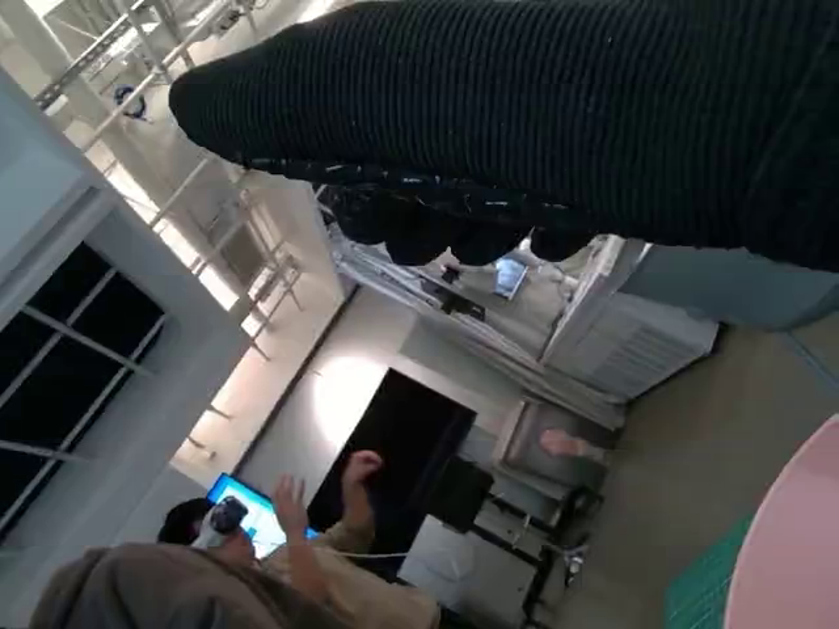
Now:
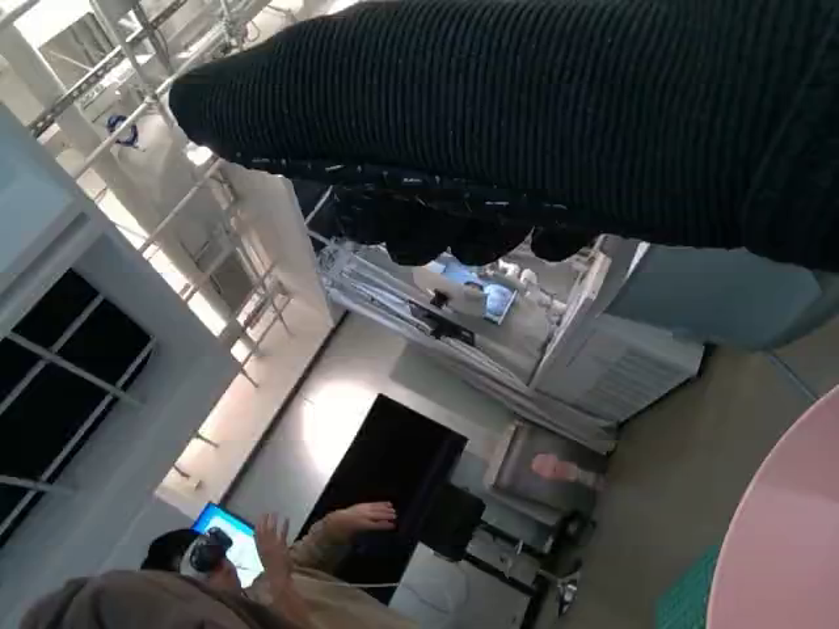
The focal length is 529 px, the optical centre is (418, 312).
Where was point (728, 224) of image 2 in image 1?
on the gripper
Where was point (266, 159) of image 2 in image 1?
on the gripper
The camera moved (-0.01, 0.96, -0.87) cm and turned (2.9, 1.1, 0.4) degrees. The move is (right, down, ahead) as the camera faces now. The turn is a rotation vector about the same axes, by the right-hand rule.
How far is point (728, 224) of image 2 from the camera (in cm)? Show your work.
In image 1: it moves with the camera, so can't triangulate
Estimated depth: about 6.5 cm
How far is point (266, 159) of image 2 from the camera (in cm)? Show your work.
In image 1: it moves with the camera, so can't triangulate
Estimated depth: about 8.7 cm
